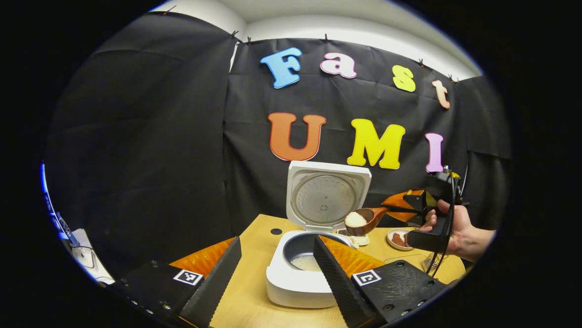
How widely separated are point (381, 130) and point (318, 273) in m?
0.824

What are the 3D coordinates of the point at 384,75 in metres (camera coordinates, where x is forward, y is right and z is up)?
(0.697, 0.583, 0.619)

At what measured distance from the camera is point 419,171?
0.717 meters

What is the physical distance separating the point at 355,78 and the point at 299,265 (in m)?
1.047

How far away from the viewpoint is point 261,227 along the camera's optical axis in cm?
68.1

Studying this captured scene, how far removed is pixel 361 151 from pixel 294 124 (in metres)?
0.404

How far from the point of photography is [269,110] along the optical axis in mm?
843

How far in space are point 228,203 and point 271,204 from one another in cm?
27.9

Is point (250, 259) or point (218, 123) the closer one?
point (250, 259)

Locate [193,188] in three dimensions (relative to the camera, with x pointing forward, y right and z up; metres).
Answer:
(0.663, -0.477, -0.132)

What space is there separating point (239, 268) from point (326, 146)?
2.486 feet

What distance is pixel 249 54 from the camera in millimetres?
778

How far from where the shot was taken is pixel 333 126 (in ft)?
2.691

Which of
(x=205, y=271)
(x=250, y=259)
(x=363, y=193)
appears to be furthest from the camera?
(x=250, y=259)

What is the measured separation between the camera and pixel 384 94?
72.1cm

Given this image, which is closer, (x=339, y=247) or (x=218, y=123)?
(x=339, y=247)

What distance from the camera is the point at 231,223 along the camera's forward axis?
0.920 m

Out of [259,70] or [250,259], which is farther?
[259,70]

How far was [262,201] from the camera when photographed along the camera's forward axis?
0.881m

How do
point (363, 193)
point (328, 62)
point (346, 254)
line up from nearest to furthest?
1. point (346, 254)
2. point (363, 193)
3. point (328, 62)

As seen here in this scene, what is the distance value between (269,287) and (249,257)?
263mm

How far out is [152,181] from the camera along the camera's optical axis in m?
0.458

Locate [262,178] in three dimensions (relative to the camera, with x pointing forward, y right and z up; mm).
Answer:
(861, -160, -90)
